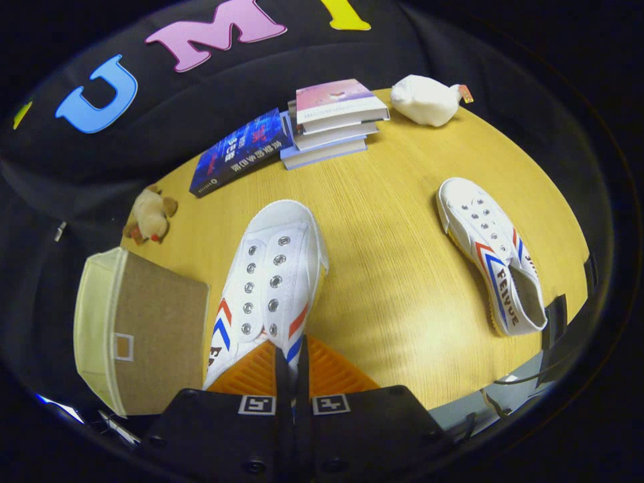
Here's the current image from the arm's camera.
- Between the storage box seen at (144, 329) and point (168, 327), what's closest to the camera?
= storage box seen at (144, 329)
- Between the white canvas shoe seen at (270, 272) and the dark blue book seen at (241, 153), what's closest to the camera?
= white canvas shoe
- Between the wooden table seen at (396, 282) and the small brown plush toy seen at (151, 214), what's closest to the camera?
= wooden table
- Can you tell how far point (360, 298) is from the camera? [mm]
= 258
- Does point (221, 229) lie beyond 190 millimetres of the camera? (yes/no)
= yes
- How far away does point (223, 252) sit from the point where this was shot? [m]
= 0.355
